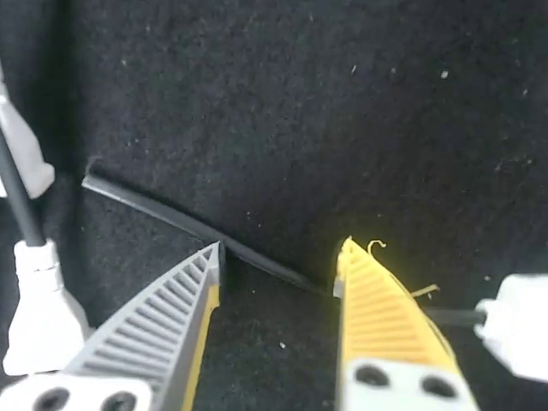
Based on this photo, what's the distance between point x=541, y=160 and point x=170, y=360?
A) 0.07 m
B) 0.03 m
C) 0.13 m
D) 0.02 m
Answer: C)
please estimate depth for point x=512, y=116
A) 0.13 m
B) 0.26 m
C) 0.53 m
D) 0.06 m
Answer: A)
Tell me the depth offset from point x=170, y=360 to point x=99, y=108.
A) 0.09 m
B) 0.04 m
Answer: B)
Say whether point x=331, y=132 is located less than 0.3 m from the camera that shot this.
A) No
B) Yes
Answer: B)
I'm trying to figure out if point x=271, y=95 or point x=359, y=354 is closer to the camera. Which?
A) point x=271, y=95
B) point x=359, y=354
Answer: B)
